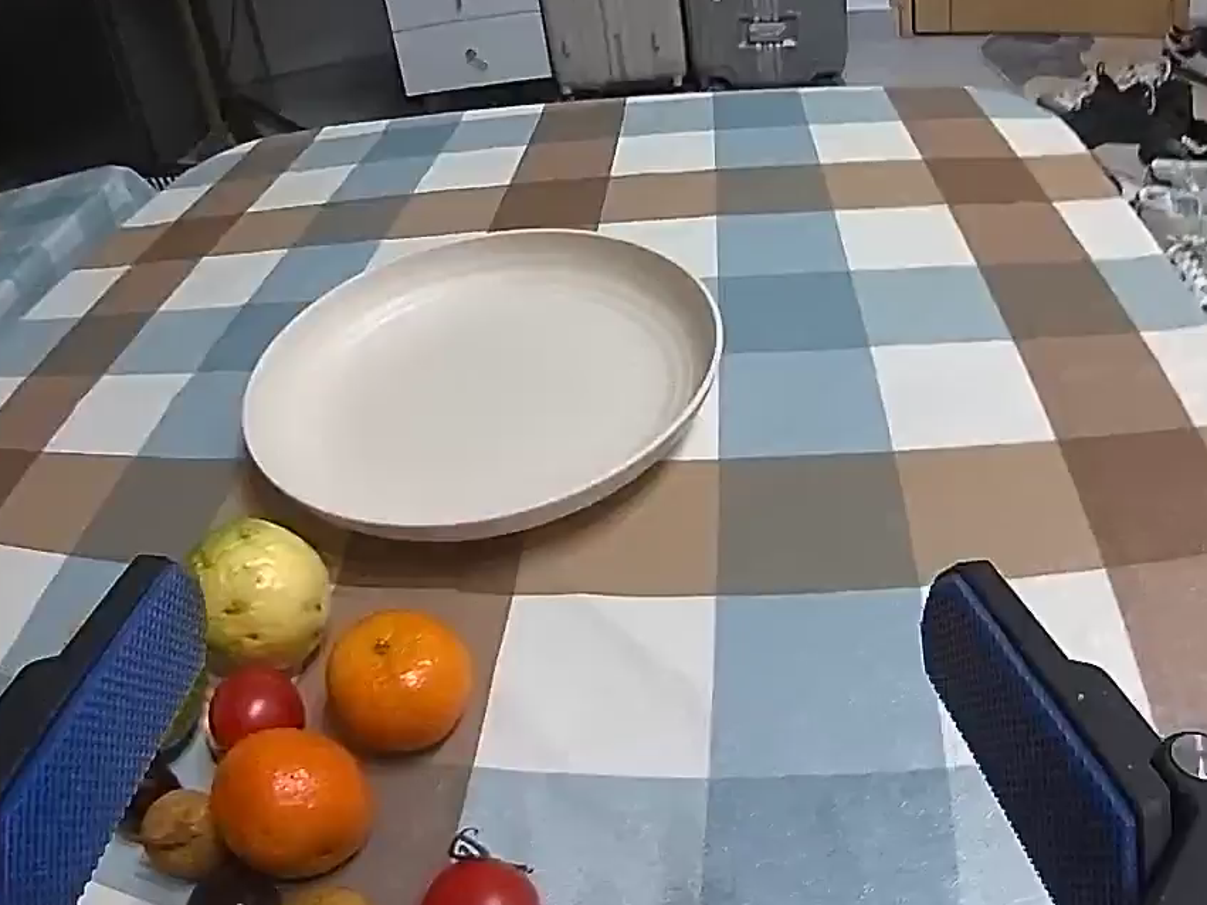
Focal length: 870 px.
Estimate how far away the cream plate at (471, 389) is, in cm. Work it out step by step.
Actual size ≈ 19.7 cm
Edges: (246, 443), (720, 330)
Apparent size = √((720 - 246)² + (443 - 330)²) = 487 px
Distance from the camera = focal length · actual size / apparent size = 870 · 19.7 / 487 = 35.2 cm
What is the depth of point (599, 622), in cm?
26.4
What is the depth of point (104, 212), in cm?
99.1
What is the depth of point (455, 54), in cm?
189.3
